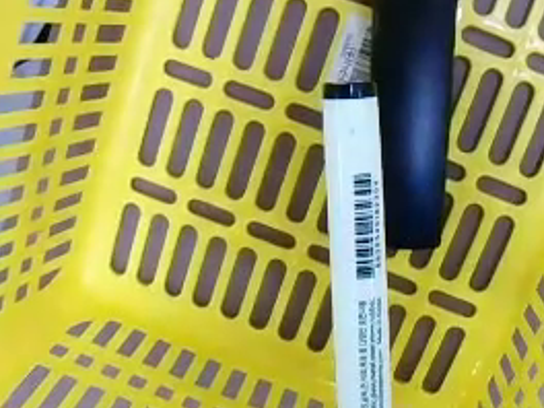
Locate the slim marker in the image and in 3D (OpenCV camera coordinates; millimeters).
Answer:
(357, 297), at (15, 16, 129)

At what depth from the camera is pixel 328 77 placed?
0.971 ft

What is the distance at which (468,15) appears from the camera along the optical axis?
278 millimetres

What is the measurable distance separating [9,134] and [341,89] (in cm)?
15.7

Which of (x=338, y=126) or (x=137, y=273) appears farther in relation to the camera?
(x=137, y=273)

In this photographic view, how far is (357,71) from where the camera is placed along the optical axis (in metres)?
0.292

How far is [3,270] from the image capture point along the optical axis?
274 mm

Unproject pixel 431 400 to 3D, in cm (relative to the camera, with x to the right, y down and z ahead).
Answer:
(7.2, 8.8, 32.3)

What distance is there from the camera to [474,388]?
0.312m

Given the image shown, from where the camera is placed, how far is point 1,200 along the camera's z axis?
256 millimetres

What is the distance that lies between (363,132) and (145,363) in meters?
0.211

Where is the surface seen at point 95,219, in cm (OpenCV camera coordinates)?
(-7.9, 0.6, 32.9)

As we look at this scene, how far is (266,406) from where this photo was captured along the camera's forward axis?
0.303 metres

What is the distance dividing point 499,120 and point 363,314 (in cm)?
18.4

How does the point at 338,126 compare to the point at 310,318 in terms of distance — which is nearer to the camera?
the point at 338,126

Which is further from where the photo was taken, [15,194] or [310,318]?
[310,318]

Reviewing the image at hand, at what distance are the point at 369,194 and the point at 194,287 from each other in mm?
216

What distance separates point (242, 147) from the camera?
31.1 centimetres

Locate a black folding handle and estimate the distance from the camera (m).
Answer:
[413,91], 0.245 m
